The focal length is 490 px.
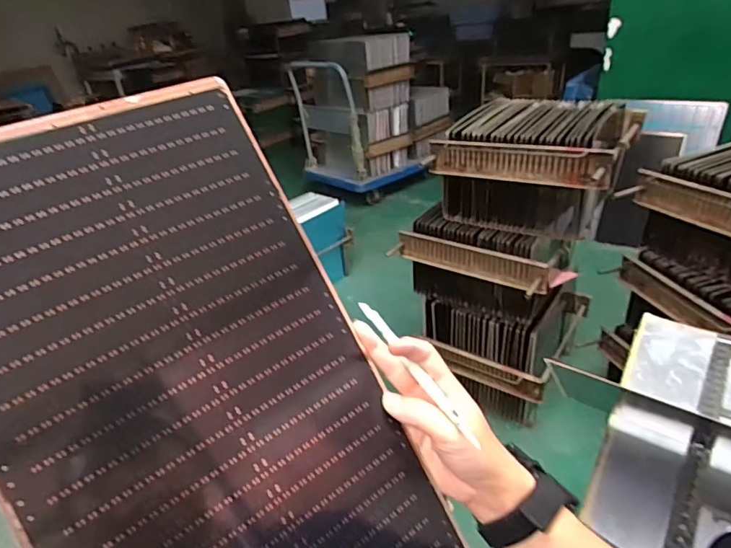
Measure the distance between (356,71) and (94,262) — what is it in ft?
8.664

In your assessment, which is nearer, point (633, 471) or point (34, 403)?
point (34, 403)

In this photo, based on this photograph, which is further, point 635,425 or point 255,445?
point 635,425

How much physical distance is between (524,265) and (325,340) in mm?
983

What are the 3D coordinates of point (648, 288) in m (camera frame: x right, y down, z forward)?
(0.739, 0.039, 1.358)

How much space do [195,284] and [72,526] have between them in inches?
6.34

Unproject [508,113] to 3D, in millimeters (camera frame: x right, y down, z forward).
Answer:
(371, -422, 1319)

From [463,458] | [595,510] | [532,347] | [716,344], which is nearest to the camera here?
[463,458]

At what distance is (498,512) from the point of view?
38.0 cm

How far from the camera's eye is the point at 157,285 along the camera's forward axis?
1.048 ft

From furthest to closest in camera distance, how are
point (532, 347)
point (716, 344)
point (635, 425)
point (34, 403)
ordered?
point (532, 347) → point (716, 344) → point (635, 425) → point (34, 403)

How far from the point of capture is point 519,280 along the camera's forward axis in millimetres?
1290

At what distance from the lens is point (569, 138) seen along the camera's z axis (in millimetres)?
1092

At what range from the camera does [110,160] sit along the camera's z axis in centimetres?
32.2

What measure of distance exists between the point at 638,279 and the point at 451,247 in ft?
1.660

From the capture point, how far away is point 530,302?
131.9 cm

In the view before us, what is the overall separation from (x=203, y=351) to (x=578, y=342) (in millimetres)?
1616

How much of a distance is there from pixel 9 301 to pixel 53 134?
115 millimetres

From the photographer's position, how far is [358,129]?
2.732 m

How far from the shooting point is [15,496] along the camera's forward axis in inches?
10.09

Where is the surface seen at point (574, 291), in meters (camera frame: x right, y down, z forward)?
(0.694, 0.059, 1.707)

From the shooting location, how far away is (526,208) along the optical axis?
1221 millimetres

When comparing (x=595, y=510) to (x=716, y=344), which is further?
(x=716, y=344)
